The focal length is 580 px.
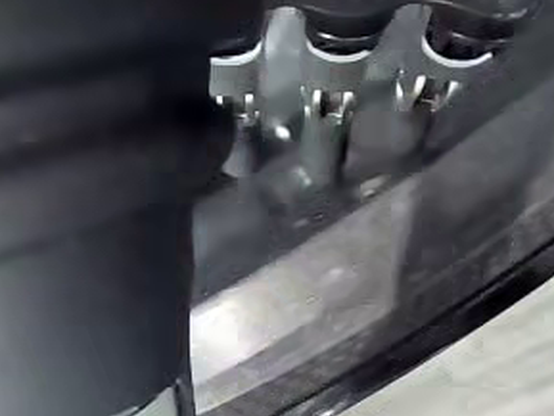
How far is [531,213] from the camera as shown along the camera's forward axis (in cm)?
14.9

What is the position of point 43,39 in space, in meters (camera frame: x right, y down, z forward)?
(-0.017, -0.012, 0.045)

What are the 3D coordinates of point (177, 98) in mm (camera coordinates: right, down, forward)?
(-9, -10, 55)

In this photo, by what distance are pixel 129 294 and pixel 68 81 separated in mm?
19

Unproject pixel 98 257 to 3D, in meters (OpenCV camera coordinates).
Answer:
(-0.016, 0.004, 0.052)

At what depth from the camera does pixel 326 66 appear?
148mm

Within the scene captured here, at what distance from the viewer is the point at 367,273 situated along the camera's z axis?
0.154 meters

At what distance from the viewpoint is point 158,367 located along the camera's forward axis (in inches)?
2.31

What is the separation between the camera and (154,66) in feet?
0.172

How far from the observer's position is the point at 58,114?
0.154 feet

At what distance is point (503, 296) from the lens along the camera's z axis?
140 mm

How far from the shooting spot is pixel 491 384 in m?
0.812

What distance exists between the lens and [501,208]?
0.153 m
